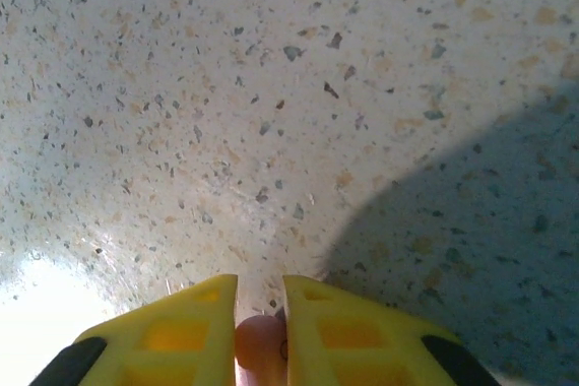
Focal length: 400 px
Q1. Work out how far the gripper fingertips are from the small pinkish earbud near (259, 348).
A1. approx. 12 mm

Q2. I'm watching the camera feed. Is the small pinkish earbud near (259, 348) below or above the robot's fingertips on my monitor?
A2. below

